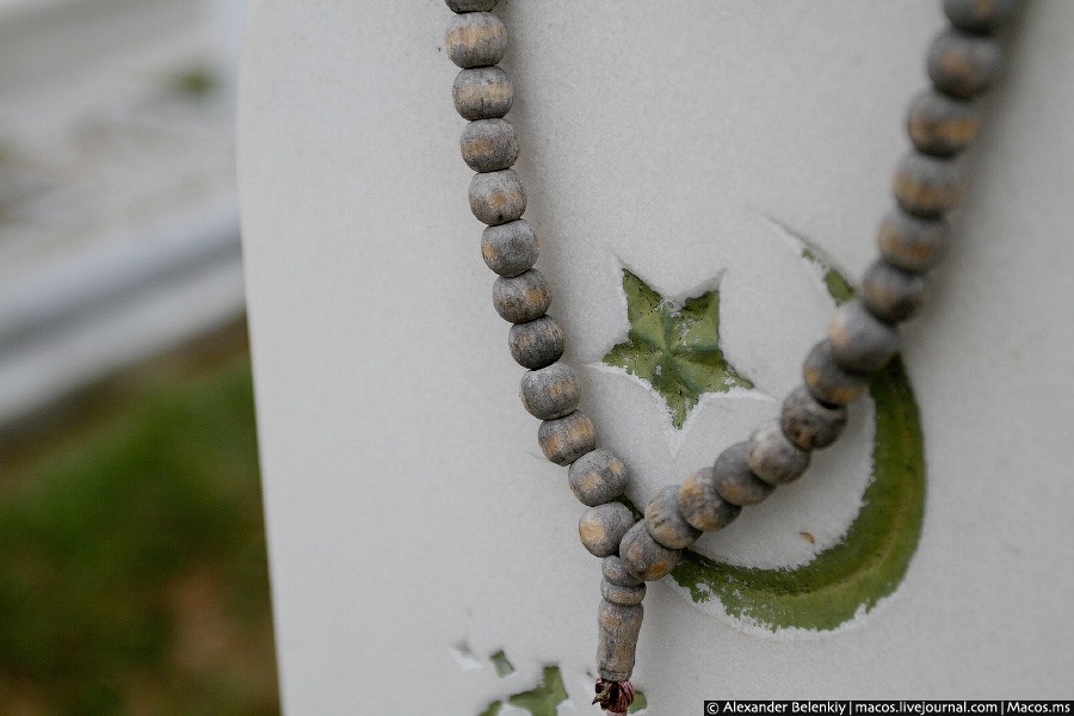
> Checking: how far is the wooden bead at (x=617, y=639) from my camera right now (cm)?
29.9 cm
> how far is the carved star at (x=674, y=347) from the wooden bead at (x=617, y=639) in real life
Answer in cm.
5.4 cm
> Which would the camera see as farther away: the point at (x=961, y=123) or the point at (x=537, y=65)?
the point at (x=537, y=65)
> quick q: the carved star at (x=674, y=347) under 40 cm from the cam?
yes
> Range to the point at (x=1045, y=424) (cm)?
26.2 cm
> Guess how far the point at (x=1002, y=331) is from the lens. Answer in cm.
26.2 cm
